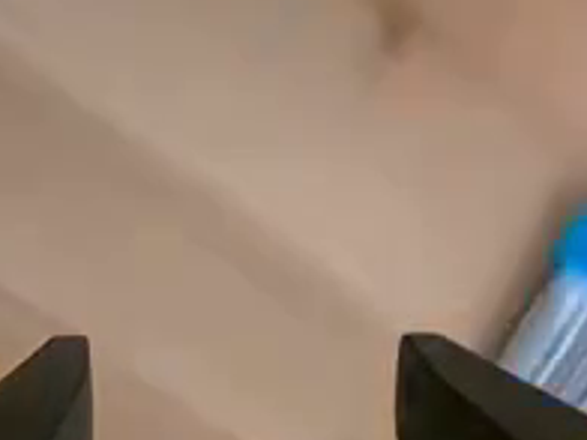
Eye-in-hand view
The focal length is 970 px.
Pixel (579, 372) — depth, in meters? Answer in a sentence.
From the look of it, pixel (579, 372) is 0.177 metres from the camera.
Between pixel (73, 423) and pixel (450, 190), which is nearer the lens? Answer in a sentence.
Out of pixel (450, 190) and pixel (73, 423), closest to the camera is pixel (73, 423).
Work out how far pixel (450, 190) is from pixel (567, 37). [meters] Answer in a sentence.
Between pixel (450, 190) and pixel (567, 37), the distance is 0.031 metres.
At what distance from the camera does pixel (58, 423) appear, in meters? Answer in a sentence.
Pixel (58, 423) is at a depth of 0.081 metres.
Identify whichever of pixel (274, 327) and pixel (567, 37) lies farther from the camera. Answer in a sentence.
Out of pixel (274, 327) and pixel (567, 37), the one further from the camera is pixel (274, 327).
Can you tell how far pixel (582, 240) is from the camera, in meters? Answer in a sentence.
The camera's distance to pixel (582, 240) comes out to 0.169 metres.
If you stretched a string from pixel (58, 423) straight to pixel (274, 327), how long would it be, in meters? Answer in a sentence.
Pixel (58, 423) and pixel (274, 327) are 0.109 metres apart.
